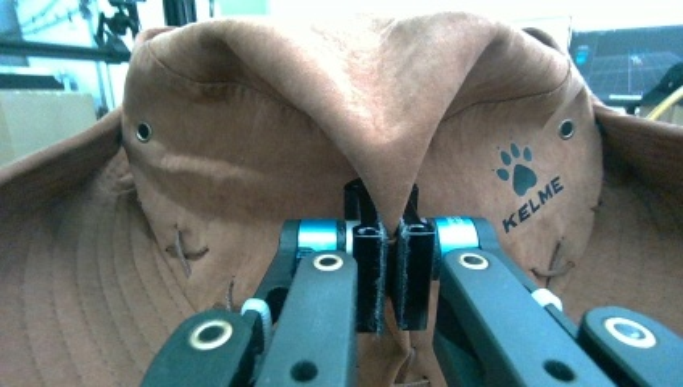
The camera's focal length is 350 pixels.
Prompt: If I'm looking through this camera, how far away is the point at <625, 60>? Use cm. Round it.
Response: Around 147cm.

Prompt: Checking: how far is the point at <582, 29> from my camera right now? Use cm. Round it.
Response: The depth is 151cm.

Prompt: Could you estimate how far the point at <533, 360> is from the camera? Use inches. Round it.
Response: I'd estimate 2in.

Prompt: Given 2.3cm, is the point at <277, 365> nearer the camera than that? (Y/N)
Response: N

